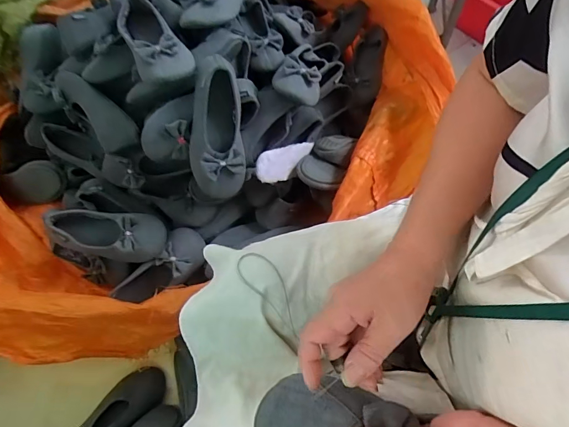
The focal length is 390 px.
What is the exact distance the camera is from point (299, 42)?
3.171 feet

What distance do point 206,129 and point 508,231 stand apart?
55.3cm

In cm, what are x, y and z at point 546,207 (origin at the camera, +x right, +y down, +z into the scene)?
(14.0, -0.3, 20.9)

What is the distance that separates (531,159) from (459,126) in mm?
135

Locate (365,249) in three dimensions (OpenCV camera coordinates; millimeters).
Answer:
(91, 41, 441)

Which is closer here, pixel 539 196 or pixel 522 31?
pixel 539 196

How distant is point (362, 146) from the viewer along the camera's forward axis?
803 mm

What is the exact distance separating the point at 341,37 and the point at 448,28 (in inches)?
11.73

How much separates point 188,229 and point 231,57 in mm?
362

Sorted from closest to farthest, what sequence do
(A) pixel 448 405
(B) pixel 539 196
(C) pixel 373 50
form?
(B) pixel 539 196 < (A) pixel 448 405 < (C) pixel 373 50

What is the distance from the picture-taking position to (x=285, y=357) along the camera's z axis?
456mm

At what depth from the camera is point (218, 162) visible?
68.0cm

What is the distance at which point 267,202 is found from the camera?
2.745ft

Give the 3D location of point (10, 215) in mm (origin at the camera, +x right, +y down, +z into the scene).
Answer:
(-635, 6, 900)

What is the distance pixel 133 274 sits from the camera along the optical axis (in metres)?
0.779

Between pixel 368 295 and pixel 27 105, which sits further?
pixel 27 105

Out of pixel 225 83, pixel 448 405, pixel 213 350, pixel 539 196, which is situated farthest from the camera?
pixel 225 83

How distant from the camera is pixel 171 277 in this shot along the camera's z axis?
78.9 cm

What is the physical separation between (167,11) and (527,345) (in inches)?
34.66

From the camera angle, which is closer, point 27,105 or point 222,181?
point 222,181

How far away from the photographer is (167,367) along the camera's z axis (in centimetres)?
81.2

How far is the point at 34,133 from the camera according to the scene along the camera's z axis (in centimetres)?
94.5

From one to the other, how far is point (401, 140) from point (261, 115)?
341 millimetres
